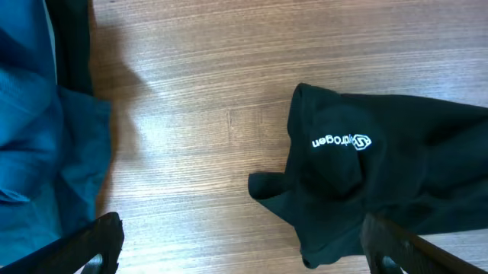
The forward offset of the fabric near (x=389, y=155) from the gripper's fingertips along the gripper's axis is eighteen centimetres.
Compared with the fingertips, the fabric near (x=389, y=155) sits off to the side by seventeen centimetres to the right.
